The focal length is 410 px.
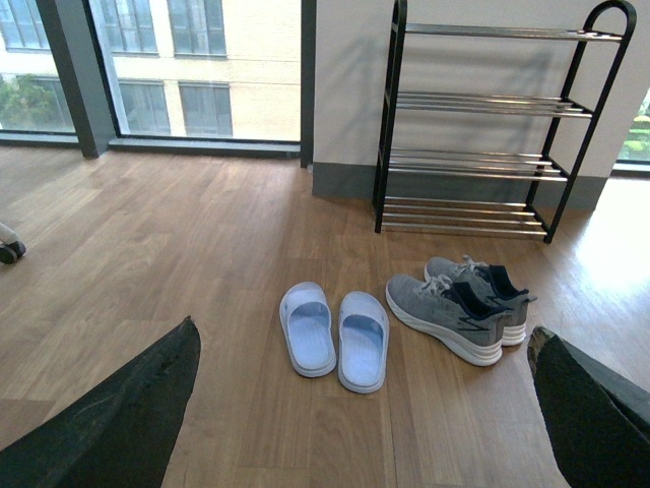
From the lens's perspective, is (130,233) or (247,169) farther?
(247,169)

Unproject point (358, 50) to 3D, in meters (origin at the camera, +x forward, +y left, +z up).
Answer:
(1.125, -0.094, 0.556)

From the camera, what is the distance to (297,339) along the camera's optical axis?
0.759 metres

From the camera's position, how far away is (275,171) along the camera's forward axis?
156.3cm

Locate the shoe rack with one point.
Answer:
[477, 102]

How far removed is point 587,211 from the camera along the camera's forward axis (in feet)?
4.132

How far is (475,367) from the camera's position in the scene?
0.742 metres

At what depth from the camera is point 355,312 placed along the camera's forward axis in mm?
791

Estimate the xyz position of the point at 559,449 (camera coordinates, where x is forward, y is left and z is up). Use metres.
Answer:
(0.089, -0.052, -0.044)

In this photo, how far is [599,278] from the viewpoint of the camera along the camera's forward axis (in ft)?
3.136

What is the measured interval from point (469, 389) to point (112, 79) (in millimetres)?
1912

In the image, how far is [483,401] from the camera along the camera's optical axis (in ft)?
2.271

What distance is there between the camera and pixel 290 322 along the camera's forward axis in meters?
0.792

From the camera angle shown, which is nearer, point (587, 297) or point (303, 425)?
point (303, 425)

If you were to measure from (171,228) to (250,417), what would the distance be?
0.712 meters

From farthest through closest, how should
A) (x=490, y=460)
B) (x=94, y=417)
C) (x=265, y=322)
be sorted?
1. (x=265, y=322)
2. (x=490, y=460)
3. (x=94, y=417)

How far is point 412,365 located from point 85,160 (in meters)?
1.658

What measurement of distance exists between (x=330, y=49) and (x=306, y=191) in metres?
0.454
